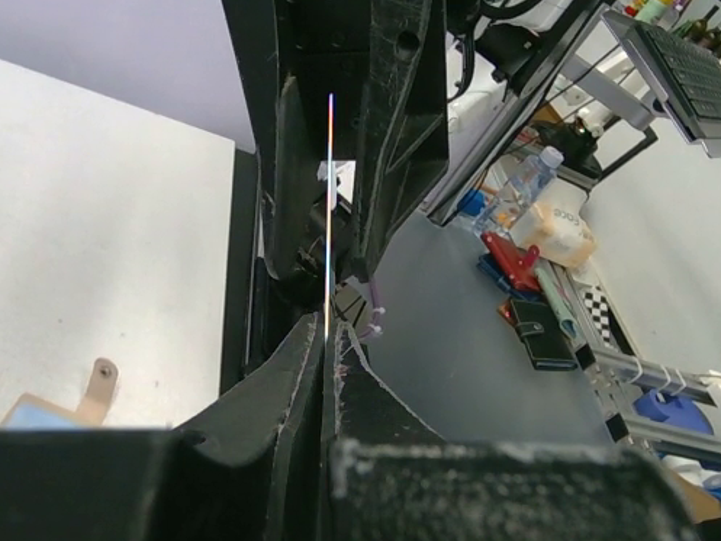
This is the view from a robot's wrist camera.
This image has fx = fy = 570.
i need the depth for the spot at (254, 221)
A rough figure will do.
71 cm
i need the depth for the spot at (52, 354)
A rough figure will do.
47 cm
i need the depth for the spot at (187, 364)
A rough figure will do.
53 cm
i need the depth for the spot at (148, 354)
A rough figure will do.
51 cm
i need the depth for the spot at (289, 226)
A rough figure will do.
21 cm
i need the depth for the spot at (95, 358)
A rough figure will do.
48 cm
